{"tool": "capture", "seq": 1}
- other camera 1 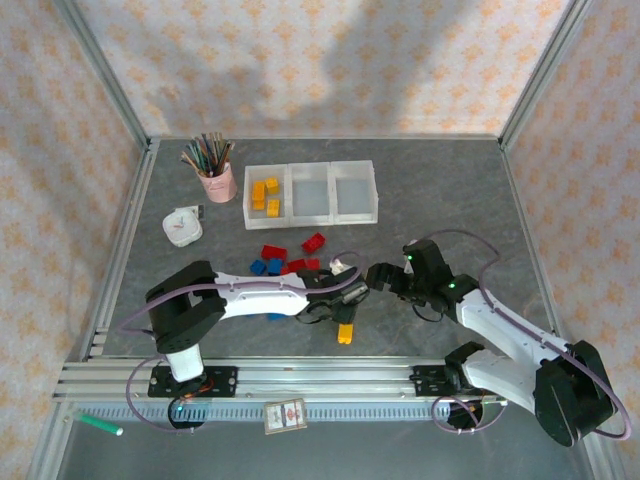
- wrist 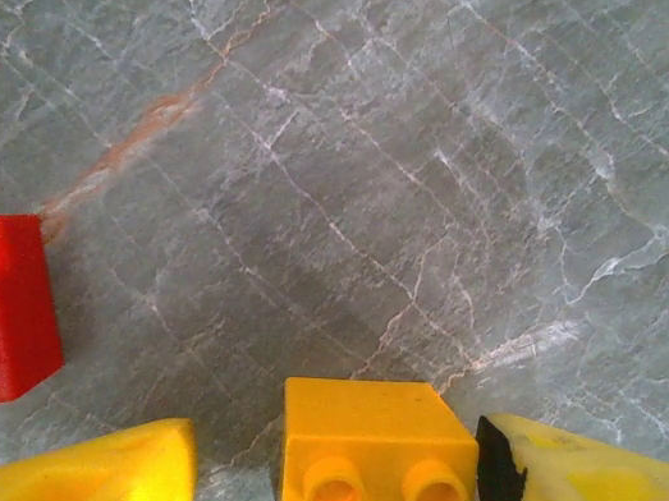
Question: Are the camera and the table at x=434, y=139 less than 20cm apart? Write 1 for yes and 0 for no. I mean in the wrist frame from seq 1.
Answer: 1

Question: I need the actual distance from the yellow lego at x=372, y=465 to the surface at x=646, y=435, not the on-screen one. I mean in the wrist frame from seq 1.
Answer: That's roughly 7.5cm.

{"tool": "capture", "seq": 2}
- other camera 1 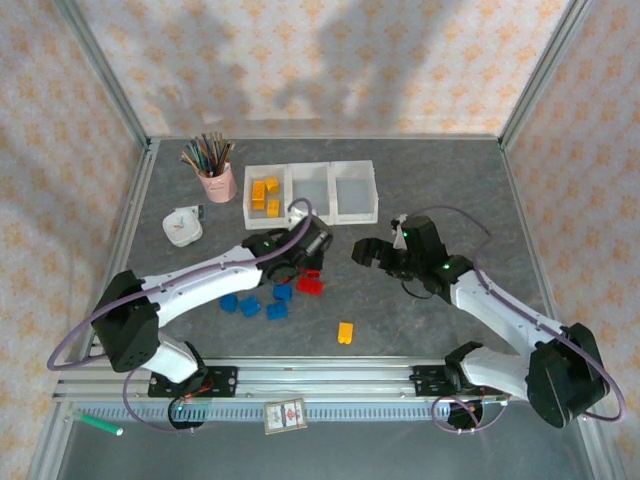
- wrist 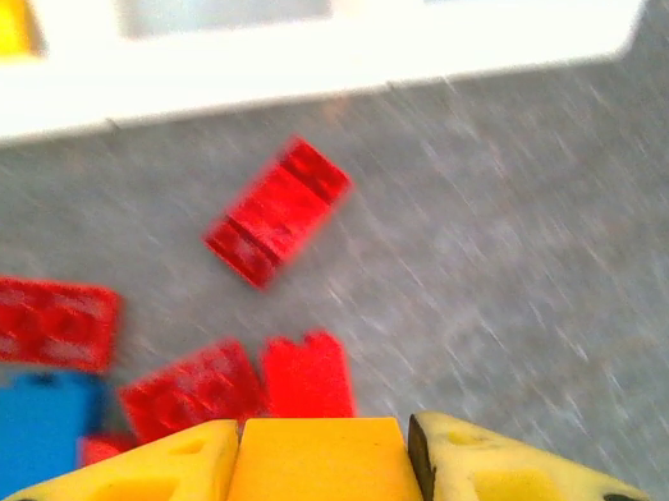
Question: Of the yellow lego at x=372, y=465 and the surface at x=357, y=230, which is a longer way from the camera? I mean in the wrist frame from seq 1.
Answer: The surface at x=357, y=230 is the farther one.

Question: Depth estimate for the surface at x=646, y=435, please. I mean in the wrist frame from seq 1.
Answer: 11.5cm.

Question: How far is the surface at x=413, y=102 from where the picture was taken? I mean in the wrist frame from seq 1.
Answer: It's roughly 10.4cm from the lens.

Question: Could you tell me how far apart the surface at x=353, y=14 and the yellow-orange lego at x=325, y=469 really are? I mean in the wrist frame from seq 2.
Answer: It comes to 18.7cm.

